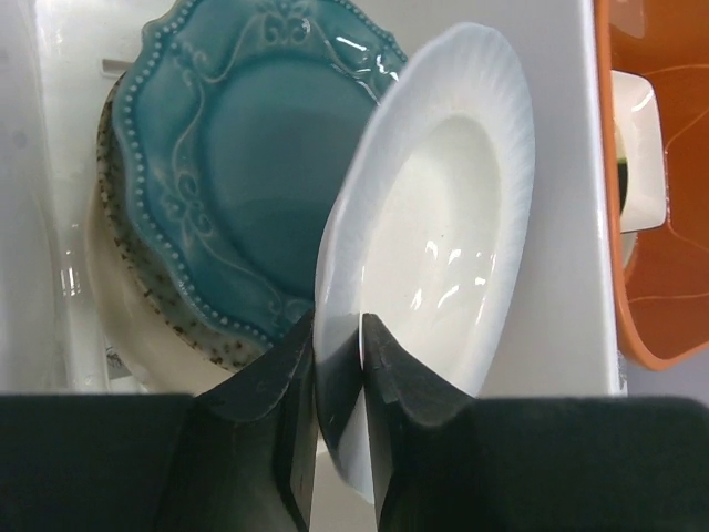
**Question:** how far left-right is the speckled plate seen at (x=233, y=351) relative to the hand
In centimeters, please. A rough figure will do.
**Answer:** The sideways correction needed to align the end effector with the speckled plate seen at (x=233, y=351) is 5 centimeters to the left.

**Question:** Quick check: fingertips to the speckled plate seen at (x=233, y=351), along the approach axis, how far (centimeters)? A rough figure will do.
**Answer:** The approach depth from the fingertips to the speckled plate seen at (x=233, y=351) is about 2 centimeters.

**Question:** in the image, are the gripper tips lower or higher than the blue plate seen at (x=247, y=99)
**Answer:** In the image, the gripper tips appear lower than the blue plate seen at (x=247, y=99).

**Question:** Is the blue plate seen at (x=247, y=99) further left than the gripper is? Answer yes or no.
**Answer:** yes

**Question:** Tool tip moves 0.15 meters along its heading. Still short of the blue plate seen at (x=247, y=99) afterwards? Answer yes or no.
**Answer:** no

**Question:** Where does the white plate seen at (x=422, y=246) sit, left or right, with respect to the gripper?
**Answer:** Compared with the jaws, the white plate seen at (x=422, y=246) is off to the right.

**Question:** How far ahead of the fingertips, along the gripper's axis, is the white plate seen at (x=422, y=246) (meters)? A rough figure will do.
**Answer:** In the pointing direction, the distance still to close between the jaws and the white plate seen at (x=422, y=246) is 0.05 meters.

